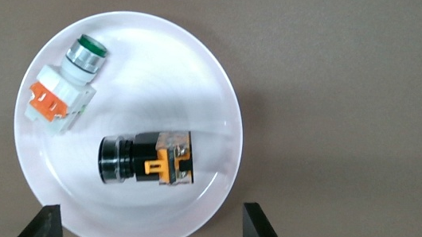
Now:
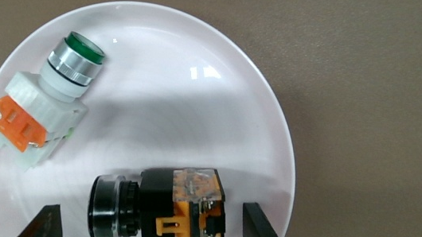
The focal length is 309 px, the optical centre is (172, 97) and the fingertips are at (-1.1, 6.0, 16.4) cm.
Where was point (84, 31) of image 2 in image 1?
[92, 33]
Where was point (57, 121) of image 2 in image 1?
[74, 98]
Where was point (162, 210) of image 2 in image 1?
[148, 155]
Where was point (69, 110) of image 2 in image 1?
[83, 91]
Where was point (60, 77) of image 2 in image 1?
[76, 67]
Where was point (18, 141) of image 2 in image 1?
[47, 114]
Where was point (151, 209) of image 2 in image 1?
[141, 155]
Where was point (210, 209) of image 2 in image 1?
[182, 155]
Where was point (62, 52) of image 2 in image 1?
[76, 49]
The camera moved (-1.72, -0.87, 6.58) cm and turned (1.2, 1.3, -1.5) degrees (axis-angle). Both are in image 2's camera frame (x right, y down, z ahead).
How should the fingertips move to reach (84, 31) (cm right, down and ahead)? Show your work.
In image 1: (92, 33)
Lens distortion: small
Corrected for the turn = (92, 33) rotated by (-1.2, -1.3, 1.5) degrees = (86, 37)
Shift in y = 37 - 31 = 6 px, too small to triangulate
Estimated depth ~ 17.8 cm
Right of the camera = (x - centre x) * depth / focal length = (84 - 172) * 17.8 / 309 = -5.1 cm
Down from the camera = (y - centre y) * depth / focal length = (31 - 97) * 17.8 / 309 = -3.8 cm
Offset = (right, down, depth) - fingertips = (-5.1, -3.8, 17.8) - (-1.1, 6.0, 16.4) = (-4.0, -9.8, 1.4) cm
Would the fingertips close on that exact spot? no
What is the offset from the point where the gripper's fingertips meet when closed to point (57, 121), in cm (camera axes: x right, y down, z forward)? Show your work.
In image 1: (74, 98)
Lens distortion: small
Corrected for the turn = (74, 98) rotated by (-1.2, -1.3, 1.5) degrees = (66, 102)
Shift in y = 102 - 121 = -19 px
Pixels from centre = 102 - 97 = 5 px
Depth = (focal length * move down - pixels from centre * move ahead) / shift = (309 * (-0.87) - 5 * 6.58) / (-19) = (-268.83 - 32.9) / (-19) = -301.73 / (-19) = 15.9 cm
Right of the camera = (x - centre x) * depth / focal length = (57 - 172) * 15.9 / 309 = -5.9 cm
Down from the camera = (y - centre y) * depth / focal length = (121 - 97) * 15.9 / 309 = 1.2 cm
Offset = (right, down, depth) - fingertips = (-5.9, 1.2, 15.9) - (-1.1, 6.0, 16.4) = (-4.8, -4.8, -0.5) cm
Would the fingertips close on that exact spot? no
